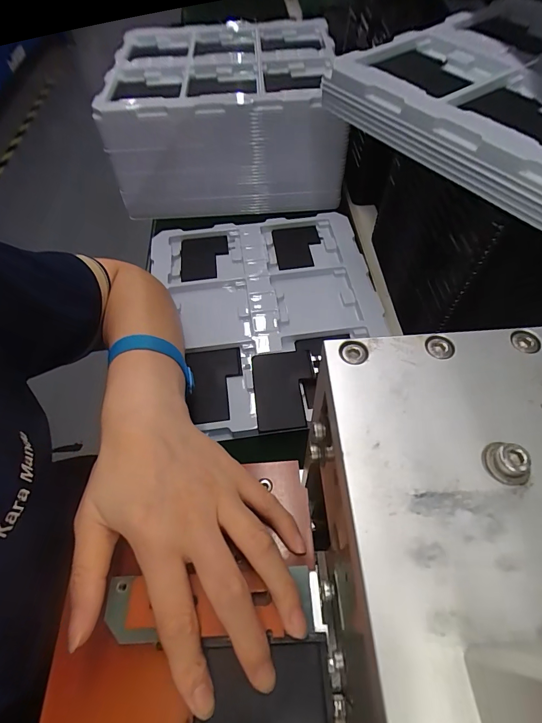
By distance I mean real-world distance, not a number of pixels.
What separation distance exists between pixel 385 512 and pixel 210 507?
12.3cm

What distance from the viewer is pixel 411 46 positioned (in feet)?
1.228

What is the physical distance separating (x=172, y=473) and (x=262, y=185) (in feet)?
1.517

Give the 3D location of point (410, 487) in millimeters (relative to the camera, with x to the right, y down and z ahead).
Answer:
(38, 35, 103)

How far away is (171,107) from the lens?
0.470 m

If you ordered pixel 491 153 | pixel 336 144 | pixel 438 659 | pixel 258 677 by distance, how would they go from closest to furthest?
pixel 438 659 < pixel 258 677 < pixel 491 153 < pixel 336 144

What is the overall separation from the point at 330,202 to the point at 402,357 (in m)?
0.529

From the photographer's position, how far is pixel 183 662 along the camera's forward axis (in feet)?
0.569

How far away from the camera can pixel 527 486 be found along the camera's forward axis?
0.102 meters

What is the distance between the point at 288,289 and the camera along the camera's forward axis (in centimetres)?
48.6

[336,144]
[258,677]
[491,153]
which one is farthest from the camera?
[336,144]

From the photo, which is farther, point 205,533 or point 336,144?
point 336,144

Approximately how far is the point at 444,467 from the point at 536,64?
42.4cm

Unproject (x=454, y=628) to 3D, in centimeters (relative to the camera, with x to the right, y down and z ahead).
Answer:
(4.2, 6.1, 8.6)

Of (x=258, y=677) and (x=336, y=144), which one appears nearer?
(x=258, y=677)

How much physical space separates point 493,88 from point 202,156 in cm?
35.8

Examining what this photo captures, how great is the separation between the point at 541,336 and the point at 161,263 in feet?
1.518

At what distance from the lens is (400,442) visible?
0.360 ft

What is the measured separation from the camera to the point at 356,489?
0.103m

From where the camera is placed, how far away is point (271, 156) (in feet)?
1.771

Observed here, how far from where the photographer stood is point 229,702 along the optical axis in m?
0.177

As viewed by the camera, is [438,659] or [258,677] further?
[258,677]

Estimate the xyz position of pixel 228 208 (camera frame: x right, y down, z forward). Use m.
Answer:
(-0.065, -0.235, 0.576)
